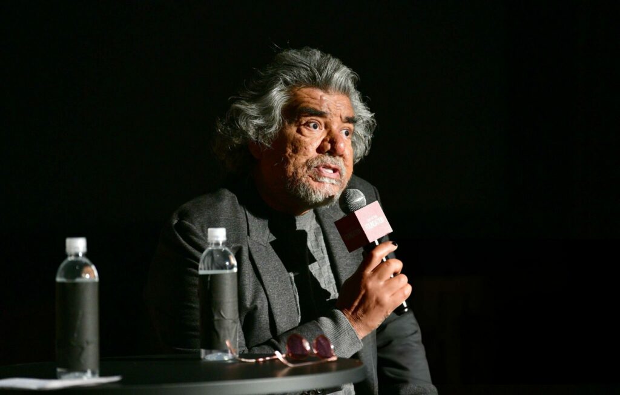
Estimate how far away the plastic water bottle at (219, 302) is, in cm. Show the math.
Edges: (215, 227), (220, 360)
Real size: about 21.9 cm
Size in the image = sqrt((220 - 215)^2 + (360 - 227)^2) = 133 px
Focal length: about 3430 px
Distance = focal length * real size / size in the image = 3430 * 21.9 / 133 = 564.8 cm
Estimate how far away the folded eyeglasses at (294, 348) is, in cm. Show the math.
Edges: (235, 359), (331, 345)
Real size: about 16.0 cm
Size in the image = sqrt((331 - 235)^2 + (359 - 345)^2) = 97 px
Distance = focal length * real size / size in the image = 3430 * 16.0 / 97 = 565.8 cm
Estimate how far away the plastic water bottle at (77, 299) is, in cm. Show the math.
Edges: (77, 237), (77, 377)
Real size: about 22.4 cm
Size in the image = 377 - 237 = 140 px
Distance = focal length * real size / size in the image = 3430 * 22.4 / 140 = 548.8 cm
